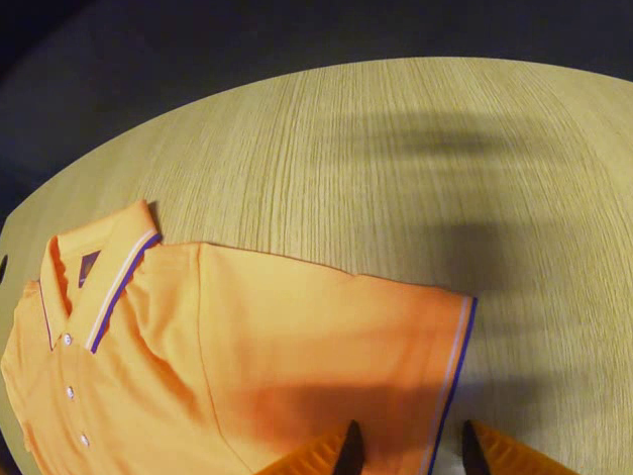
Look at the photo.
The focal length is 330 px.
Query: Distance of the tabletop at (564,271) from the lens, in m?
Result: 0.119
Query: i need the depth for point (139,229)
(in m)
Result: 0.201
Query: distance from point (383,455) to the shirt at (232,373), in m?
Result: 0.083
